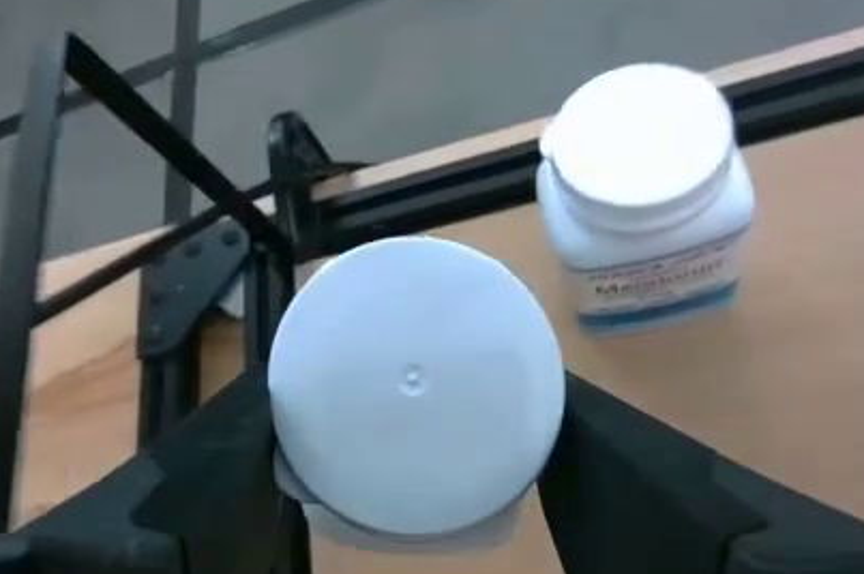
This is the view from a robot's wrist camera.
Would a camera move just long enough to touch the white-capped bottle at (x=646, y=189) be too short to touch the white cap at (x=416, y=386)?
=> no
If the camera may only move in a straight line, which of the white cap at (x=416, y=386) or the white-capped bottle at (x=646, y=189) is the shorter trip to bump?
=> the white cap
If you crop this photo a little at a time from the top edge, which of the white-capped bottle at (x=646, y=189) or the white cap at (x=416, y=386) gets cut off first?
=> the white-capped bottle
Suppose the white cap at (x=416, y=386) and the white-capped bottle at (x=646, y=189) switched positions. On which side of the white-capped bottle at (x=646, y=189) would the white cap at (x=416, y=386) then be, left or right?
=> right
Would light from a torch held at the white-capped bottle at (x=646, y=189) have to travel right or left across the picture to reach the white cap at (x=416, y=386)?
=> left
